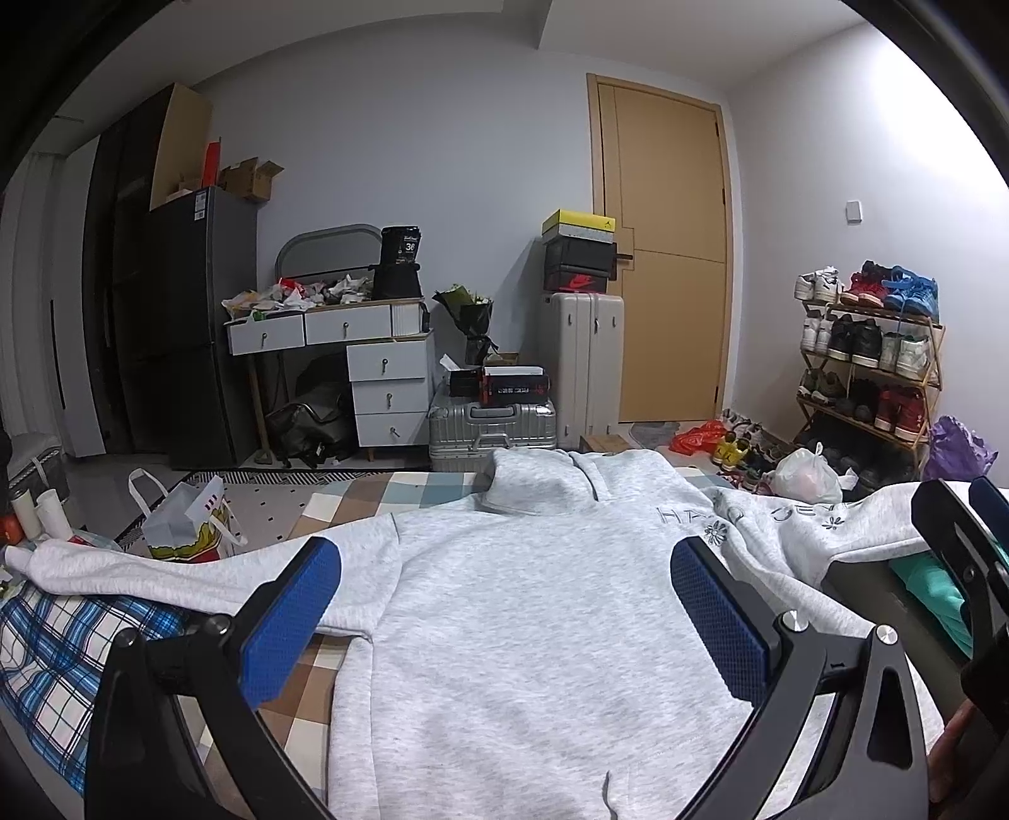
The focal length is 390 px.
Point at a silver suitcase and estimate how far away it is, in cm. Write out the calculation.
Location: (467, 431)
Opposite edges: (429, 428), (556, 428)
Size in pixels = 556 - 429 = 127 px
Physical size ≈ 44.4 cm
Depth = focal length × physical size / size in pixels = 390 × 44.4 / 127 = 136.3 cm
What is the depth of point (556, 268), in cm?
151.2
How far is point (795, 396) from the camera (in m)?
1.498
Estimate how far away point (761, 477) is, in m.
1.173
